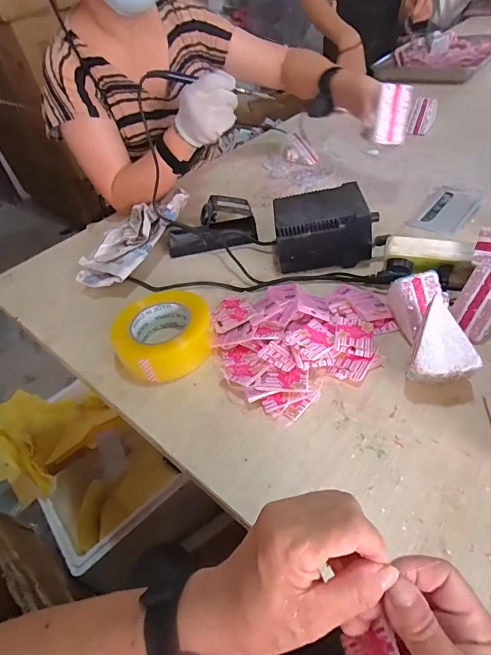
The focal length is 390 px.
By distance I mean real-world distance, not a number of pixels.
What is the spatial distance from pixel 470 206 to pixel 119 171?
2.311 ft

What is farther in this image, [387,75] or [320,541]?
[387,75]

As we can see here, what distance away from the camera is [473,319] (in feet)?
1.602

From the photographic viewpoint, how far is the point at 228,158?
107.2 centimetres

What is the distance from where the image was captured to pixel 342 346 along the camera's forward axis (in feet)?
1.600

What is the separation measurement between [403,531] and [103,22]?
3.338ft

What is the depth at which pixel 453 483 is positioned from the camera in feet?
1.212

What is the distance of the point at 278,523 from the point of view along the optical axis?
22.4cm

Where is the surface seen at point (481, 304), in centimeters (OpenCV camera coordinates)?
(29.2, -2.9, 48.8)

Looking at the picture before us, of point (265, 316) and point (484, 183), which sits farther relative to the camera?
point (484, 183)

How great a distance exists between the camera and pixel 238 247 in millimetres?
718

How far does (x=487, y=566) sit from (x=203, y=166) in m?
1.023

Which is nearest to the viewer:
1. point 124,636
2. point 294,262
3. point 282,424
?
point 124,636

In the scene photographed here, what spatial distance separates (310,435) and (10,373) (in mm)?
1526

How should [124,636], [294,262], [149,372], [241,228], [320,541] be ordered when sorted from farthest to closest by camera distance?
[241,228], [294,262], [149,372], [124,636], [320,541]

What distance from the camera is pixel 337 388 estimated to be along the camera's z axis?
0.464m

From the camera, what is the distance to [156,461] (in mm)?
1007

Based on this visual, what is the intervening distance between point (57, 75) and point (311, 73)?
1.834 feet

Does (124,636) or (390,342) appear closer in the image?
(124,636)

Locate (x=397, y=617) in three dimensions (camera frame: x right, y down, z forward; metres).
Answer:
(0.083, 0.159, 0.217)

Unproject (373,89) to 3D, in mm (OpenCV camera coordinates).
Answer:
(225, -419, 694)

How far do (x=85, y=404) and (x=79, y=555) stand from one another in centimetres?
45.5

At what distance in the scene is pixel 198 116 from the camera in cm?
68.1
